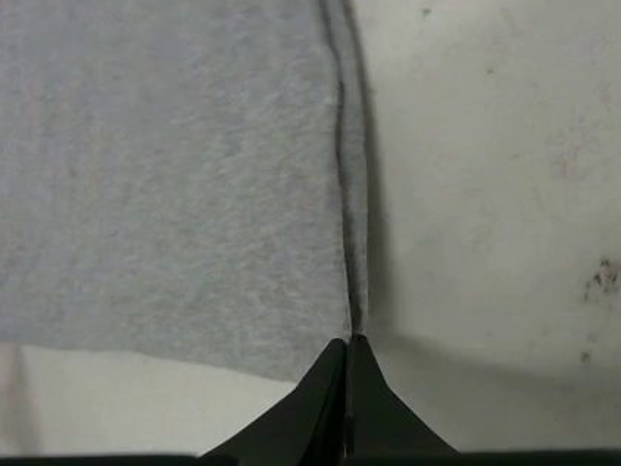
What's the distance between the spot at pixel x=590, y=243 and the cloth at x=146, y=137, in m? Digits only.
0.187

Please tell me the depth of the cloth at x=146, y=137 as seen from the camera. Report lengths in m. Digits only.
0.247

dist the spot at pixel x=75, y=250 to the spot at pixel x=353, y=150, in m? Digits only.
0.214

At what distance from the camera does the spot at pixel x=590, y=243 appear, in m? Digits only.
0.114

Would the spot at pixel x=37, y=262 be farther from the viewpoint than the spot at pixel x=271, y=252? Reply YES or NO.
YES

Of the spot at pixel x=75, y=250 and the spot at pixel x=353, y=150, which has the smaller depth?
spot at pixel x=353, y=150

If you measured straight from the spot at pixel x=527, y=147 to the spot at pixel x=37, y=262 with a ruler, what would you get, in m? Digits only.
0.327

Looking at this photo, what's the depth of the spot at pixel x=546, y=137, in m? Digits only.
0.120

